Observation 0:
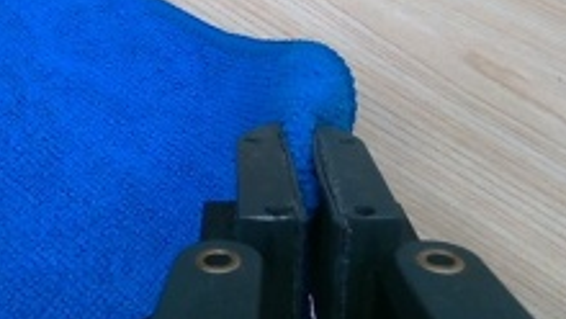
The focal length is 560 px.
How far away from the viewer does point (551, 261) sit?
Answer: 5.9 inches
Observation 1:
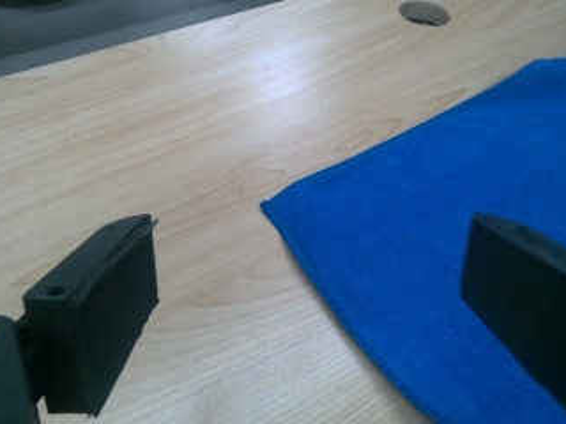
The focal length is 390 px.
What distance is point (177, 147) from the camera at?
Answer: 9.7 inches
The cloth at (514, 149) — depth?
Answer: 10.4 inches
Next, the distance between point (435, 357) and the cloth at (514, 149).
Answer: 6.5 inches
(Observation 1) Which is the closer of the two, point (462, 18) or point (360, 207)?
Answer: point (360, 207)
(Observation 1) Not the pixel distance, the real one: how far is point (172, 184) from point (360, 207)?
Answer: 4.4 inches
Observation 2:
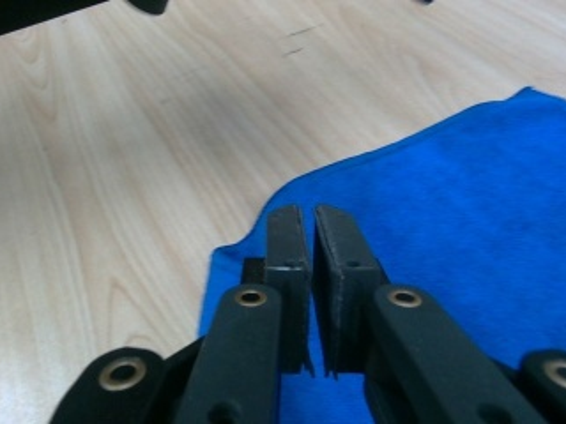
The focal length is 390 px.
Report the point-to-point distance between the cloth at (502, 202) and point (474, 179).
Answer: 0.7 inches
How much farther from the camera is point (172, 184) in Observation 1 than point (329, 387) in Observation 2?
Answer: 3.0 inches
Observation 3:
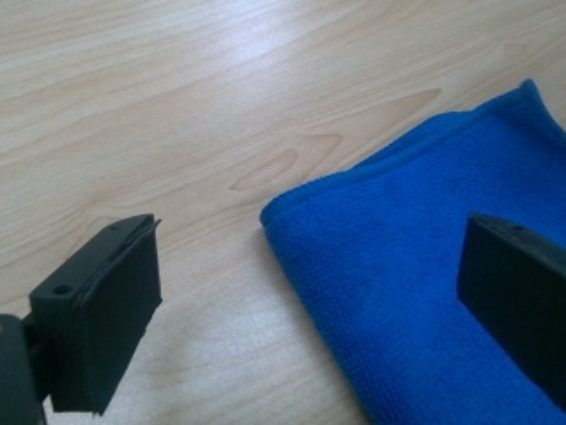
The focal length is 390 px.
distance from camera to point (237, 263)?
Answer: 5.8 inches
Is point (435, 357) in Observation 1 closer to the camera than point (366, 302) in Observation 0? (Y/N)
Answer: N
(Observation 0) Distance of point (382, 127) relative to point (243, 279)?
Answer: 4.2 inches
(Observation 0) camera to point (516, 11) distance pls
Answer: 7.8 inches
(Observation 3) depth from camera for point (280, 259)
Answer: 5.5 inches
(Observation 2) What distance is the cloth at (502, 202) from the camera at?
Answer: 7.8 inches
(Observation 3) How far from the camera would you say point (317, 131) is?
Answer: 7.4 inches
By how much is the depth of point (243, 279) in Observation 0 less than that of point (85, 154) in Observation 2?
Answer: 6.6 inches
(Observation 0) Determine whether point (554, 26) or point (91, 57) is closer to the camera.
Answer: point (91, 57)
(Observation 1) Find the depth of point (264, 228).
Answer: 8.4 inches
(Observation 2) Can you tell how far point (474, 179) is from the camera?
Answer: 8.1 inches
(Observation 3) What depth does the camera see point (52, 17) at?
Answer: 8.0 inches
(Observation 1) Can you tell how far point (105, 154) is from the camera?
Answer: 9.4 inches
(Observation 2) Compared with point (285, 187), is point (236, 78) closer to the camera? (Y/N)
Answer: N
